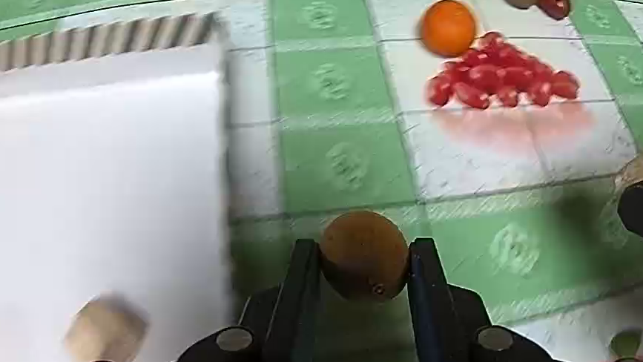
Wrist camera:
the round brown fruit breadth	0.9 inches
the white tray depth from viewpoint	6.9 inches
the round brown fruit distance from lens	4.4 inches
spatial distance the white tray near column 52, row 183 to the round brown fruit near column 365, row 255	6.3 inches
